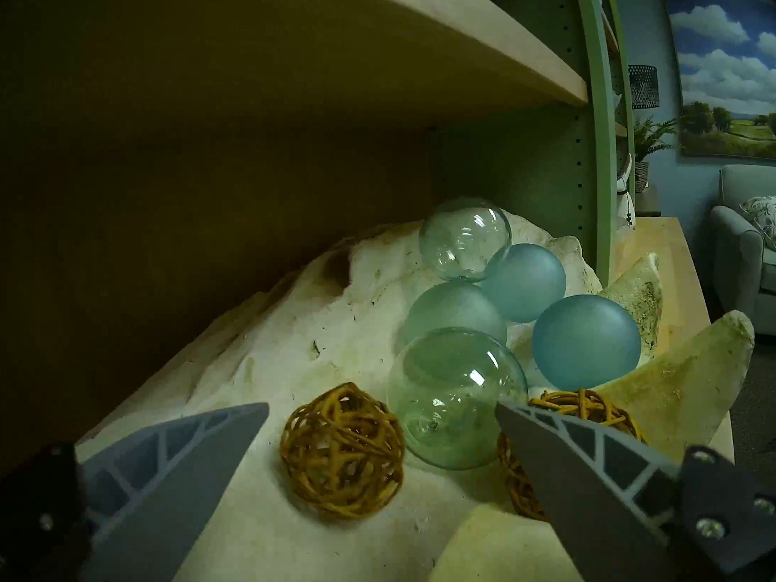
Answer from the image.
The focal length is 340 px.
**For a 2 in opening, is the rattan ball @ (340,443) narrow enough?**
no

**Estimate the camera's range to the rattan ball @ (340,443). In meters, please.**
about 0.188 m

